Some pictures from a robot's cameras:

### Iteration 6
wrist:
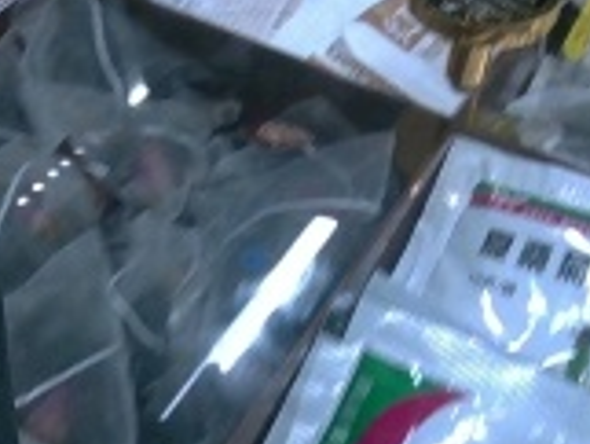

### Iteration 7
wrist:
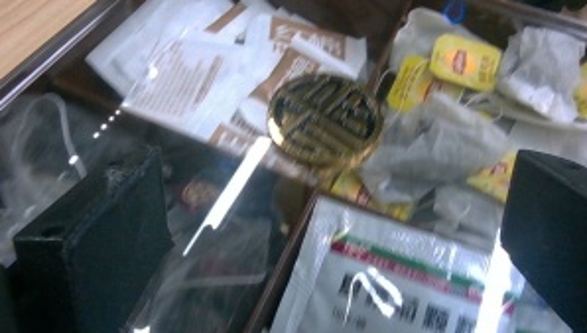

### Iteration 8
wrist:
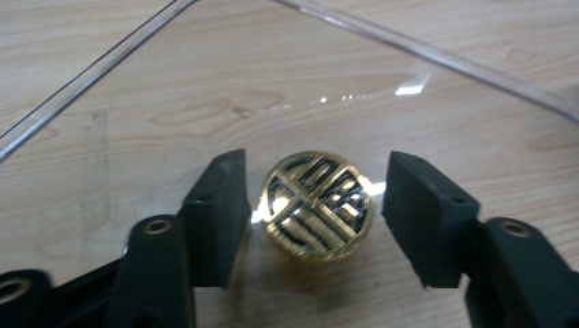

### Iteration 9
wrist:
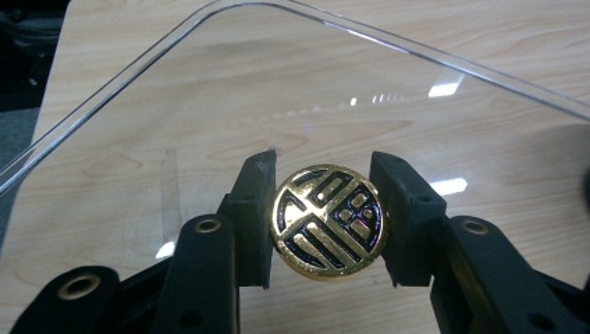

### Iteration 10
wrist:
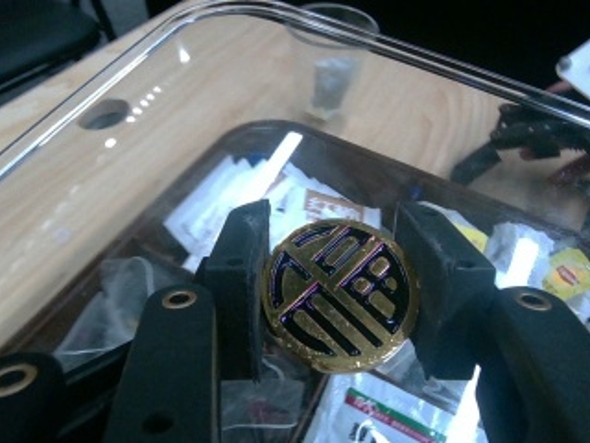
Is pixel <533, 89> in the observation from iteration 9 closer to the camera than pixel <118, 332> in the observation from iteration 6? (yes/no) no
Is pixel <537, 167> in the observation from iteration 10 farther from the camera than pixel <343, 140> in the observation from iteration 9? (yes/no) yes
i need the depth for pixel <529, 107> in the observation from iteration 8 15.2 centimeters
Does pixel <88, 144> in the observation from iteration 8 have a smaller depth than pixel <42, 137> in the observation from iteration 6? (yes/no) yes
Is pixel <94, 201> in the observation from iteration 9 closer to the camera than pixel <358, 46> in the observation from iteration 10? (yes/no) yes
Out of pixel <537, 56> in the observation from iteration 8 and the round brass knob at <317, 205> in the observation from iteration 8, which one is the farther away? pixel <537, 56> in the observation from iteration 8
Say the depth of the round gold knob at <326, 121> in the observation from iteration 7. 11.6 centimeters
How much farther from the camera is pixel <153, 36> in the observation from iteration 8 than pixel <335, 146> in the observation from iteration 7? 4.6 centimeters
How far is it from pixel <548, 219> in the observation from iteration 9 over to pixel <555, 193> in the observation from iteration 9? 2.1 centimeters
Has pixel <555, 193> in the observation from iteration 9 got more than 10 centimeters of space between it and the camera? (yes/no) yes
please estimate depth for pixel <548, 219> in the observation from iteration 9 17.0 centimeters
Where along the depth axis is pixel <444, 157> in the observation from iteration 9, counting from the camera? 18.9 centimeters
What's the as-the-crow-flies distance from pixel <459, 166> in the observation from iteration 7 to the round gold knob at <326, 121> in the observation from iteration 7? 6.7 centimeters
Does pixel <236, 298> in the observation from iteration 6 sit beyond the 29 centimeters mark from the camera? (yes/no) no
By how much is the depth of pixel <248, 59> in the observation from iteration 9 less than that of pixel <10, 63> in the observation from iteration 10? 48.1 centimeters
